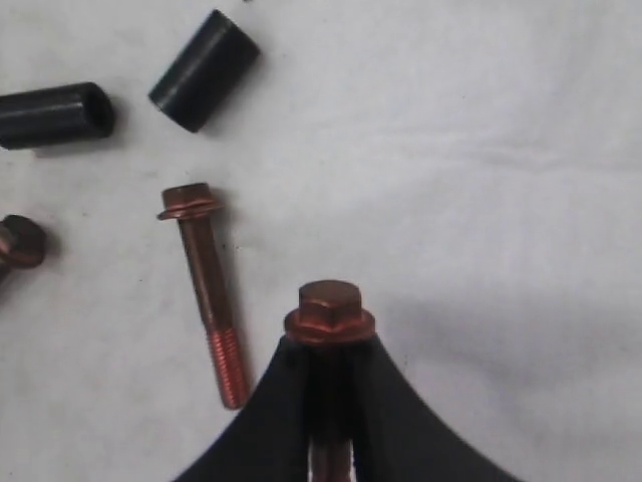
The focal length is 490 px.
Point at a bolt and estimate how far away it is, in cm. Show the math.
Location: (191, 205)
Endpoints: (181, 186), (245, 370)
Size in pixels = sqrt((245 - 181)**2 + (370 - 186)**2) = 195 px
Actual size ~ 6.4 cm
Distance = focal length * actual size / size in pixels = 490 * 6.4 / 195 = 16.1 cm
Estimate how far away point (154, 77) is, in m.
0.16
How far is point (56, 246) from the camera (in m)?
0.17
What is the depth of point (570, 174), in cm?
14.8
